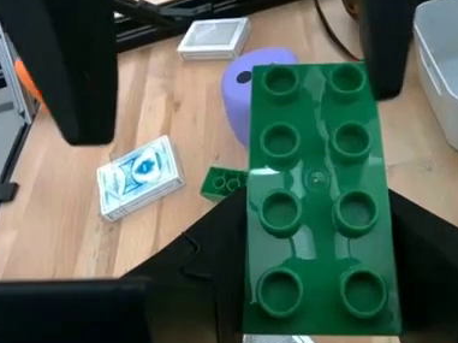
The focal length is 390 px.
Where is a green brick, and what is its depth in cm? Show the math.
Pixel: (322, 288)
Edge pixels: (248, 199), (387, 199)
Size in the image = 387 - 248 = 139 px
True size: about 3.0 cm
Distance = focal length * true size / size in the image = 390 * 3.0 / 139 = 8.4 cm
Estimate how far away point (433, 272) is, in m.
0.069
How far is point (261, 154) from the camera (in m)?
0.091
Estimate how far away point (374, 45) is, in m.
0.064
